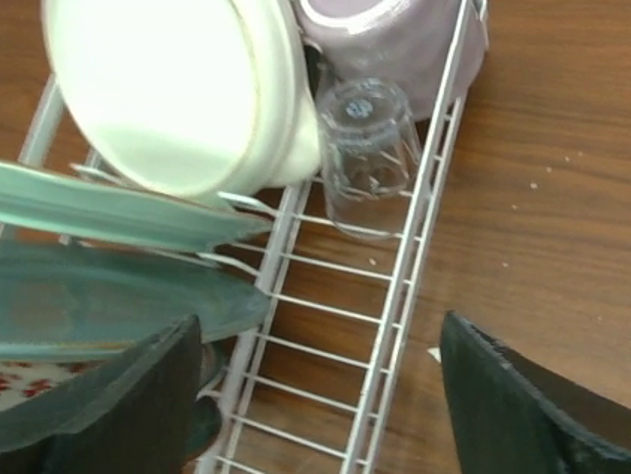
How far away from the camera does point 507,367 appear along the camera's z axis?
0.339 feet

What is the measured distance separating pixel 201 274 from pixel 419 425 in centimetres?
16.5

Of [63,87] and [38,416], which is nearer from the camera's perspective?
[38,416]

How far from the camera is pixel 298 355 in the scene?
0.40m

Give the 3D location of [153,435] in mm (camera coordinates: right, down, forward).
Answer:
(-30, 37, 109)

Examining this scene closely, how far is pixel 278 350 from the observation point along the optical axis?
15.92 inches

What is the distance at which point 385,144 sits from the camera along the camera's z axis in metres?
0.30

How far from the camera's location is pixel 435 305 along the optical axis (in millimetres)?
378

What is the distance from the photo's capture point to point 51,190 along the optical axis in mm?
223

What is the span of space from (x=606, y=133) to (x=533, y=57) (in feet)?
0.24

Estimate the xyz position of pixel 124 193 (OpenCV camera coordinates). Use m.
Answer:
(-0.073, -0.017, 0.228)

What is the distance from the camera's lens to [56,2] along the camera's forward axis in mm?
357

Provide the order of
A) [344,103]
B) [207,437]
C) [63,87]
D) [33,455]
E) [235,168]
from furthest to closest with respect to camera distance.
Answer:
[63,87], [235,168], [344,103], [207,437], [33,455]

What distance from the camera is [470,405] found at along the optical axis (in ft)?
0.39

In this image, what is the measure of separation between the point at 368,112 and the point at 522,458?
0.24m

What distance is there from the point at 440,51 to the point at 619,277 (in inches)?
6.74

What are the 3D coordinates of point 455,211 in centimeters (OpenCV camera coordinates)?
(9.3, -1.7, 39.1)

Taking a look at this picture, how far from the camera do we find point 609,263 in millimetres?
349

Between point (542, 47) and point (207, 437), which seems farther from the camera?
point (542, 47)

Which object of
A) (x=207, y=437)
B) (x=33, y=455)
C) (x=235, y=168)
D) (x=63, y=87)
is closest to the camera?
(x=33, y=455)

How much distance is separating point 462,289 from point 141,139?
8.82 inches

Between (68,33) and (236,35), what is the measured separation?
0.419 feet

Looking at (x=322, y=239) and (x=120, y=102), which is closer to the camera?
(x=120, y=102)
